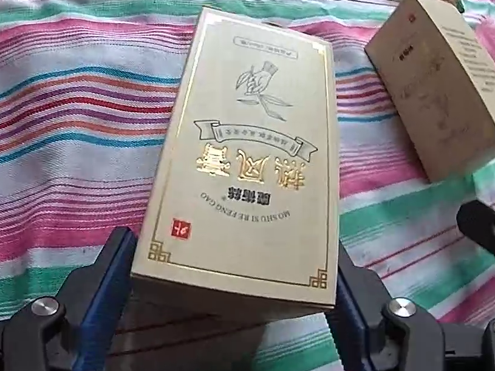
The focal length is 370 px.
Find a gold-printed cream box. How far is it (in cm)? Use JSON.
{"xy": [239, 235], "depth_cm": 8.9}
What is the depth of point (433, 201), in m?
0.174
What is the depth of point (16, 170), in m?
0.128
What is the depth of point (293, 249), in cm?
8.8
